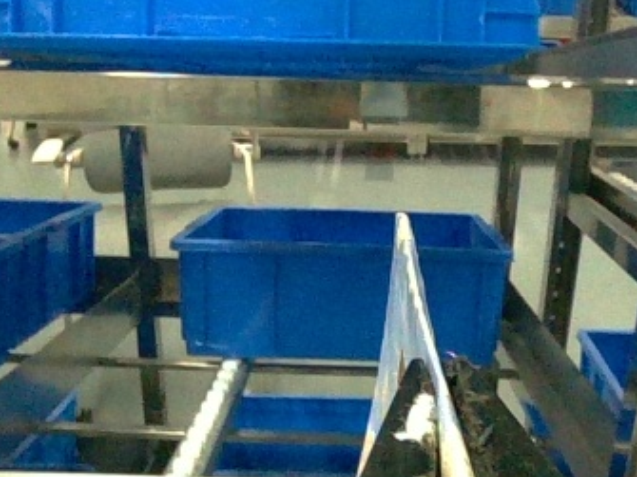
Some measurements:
> How much distance separates the camera from the spot at pixel (196, 329) (mm)? Use a full sentence.
Looking through the camera, the spot at pixel (196, 329) is about 1093 millimeters away.
> What is the distance between the camera and the spot at pixel (194, 52) (mm)? Use a full sentence.
From the viewpoint of this photo, the spot at pixel (194, 52) is 535 millimeters away.
> Can you measure the spot at pixel (255, 312) to the spot at pixel (468, 35) (mm)? Use a full sentence.
The estimated distance from the spot at pixel (468, 35) to the spot at pixel (255, 312) is 638 millimeters.
> Distance of the spot at pixel (556, 439) from camera < 400 millimeters? True or false?
false
